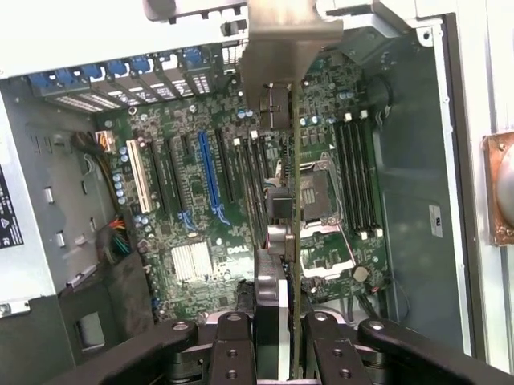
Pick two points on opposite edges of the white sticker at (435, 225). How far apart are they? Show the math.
Physical size: about 2.8 cm
Endpoints: (434, 206), (437, 236)
Size in pixels = sqrt((437 - 434)^2 + (236 - 206)^2) = 30 px
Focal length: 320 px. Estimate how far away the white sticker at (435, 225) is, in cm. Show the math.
Depth = focal length * physical size / size in pixels = 320 * 2.8 / 30 = 29.9 cm
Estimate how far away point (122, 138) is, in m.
0.373
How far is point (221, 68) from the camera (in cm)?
33.6
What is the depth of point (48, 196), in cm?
25.7
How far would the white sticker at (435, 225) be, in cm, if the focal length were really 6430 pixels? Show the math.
Depth = focal length * physical size / size in pixels = 6430 * 2.8 / 30 = 600.1 cm
